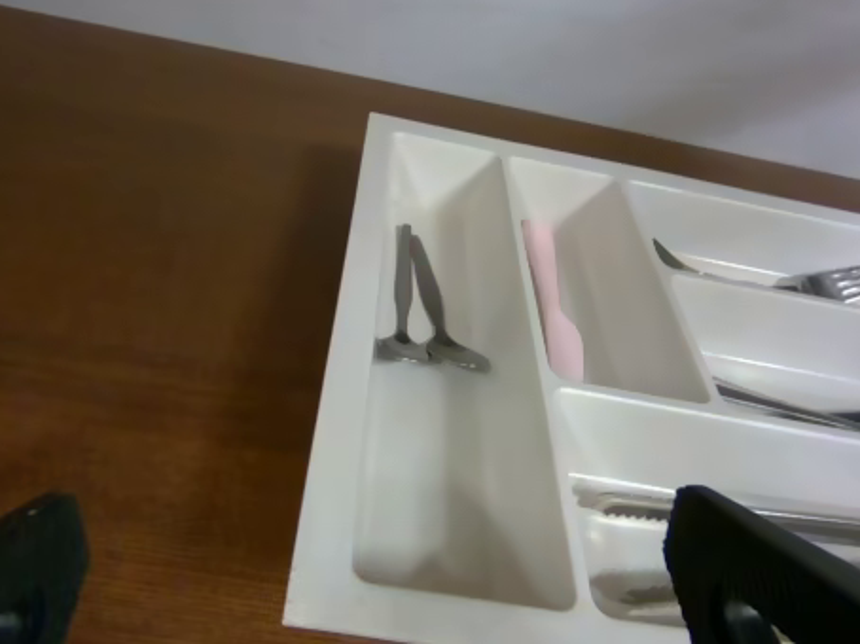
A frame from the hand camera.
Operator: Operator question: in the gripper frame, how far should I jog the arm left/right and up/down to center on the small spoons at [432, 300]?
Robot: Right by 3.0 centimeters; down by 8.4 centimeters
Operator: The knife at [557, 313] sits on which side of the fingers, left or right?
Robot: Right
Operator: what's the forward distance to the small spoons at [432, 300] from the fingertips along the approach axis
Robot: ~25.5 centimeters
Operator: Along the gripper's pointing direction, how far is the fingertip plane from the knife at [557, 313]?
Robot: ~25.5 centimeters
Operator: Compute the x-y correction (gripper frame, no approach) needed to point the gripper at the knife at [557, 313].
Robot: Right by 10.5 centimeters; down by 9.3 centimeters
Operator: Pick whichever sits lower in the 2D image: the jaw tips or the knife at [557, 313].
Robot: The jaw tips
